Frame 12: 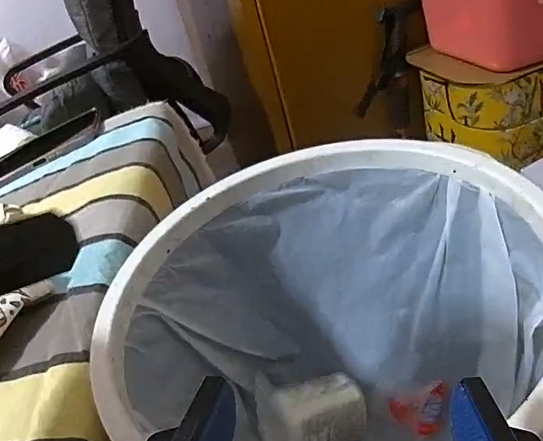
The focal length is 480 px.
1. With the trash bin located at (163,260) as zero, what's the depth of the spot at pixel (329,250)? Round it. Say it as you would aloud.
five centimetres
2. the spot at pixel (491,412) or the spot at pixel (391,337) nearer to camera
the spot at pixel (491,412)
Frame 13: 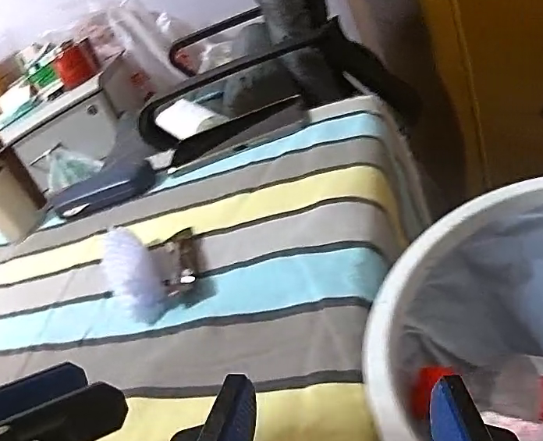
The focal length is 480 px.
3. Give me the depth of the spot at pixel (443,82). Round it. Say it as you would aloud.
seventy centimetres
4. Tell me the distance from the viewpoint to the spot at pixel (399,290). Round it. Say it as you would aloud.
twenty-five centimetres
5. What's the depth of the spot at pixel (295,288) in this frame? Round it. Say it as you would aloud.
twenty-nine centimetres
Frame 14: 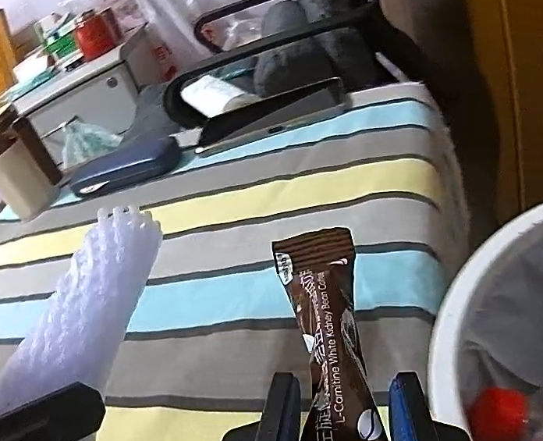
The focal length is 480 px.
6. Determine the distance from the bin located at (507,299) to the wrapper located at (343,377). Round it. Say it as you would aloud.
seventeen centimetres
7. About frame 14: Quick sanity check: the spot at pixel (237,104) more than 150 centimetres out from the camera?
no
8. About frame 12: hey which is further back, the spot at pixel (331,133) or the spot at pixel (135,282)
the spot at pixel (331,133)
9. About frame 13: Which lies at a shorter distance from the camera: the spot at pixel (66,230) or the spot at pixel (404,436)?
the spot at pixel (404,436)
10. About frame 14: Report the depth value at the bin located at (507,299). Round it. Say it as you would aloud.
twenty-five centimetres
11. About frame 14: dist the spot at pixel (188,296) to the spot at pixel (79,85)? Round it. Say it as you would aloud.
seventy-eight centimetres
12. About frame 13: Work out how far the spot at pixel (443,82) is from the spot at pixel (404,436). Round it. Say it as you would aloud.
sixty-four centimetres
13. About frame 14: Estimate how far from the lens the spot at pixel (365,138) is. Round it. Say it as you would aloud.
thirty-nine centimetres
